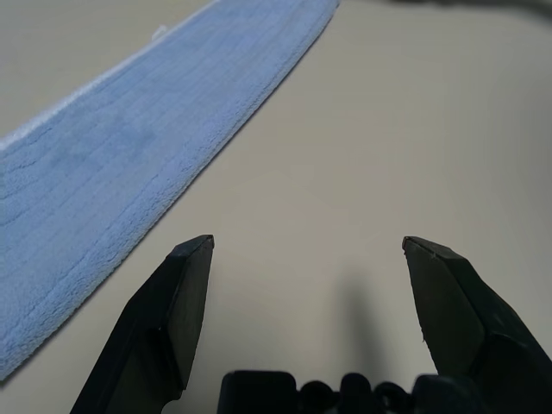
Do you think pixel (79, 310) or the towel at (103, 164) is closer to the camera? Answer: pixel (79, 310)
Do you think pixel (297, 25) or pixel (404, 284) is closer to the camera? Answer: pixel (404, 284)
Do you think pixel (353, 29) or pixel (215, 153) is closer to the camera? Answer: pixel (215, 153)
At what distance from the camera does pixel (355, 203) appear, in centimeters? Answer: about 15.6 centimeters
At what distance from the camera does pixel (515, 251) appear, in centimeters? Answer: about 14.7 centimeters
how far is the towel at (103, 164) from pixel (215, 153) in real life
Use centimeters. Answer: about 5.0 centimeters
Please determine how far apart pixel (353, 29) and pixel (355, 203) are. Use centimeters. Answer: about 14.8 centimeters
